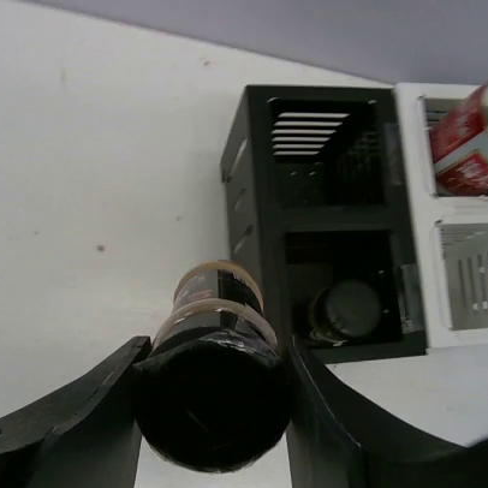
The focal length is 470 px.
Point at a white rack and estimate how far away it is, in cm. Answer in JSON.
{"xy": [483, 247], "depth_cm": 38.0}
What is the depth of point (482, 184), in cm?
31.7
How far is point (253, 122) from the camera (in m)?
0.309
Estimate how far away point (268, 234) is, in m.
0.299
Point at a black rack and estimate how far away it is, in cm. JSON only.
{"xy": [317, 209], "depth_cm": 30.7}
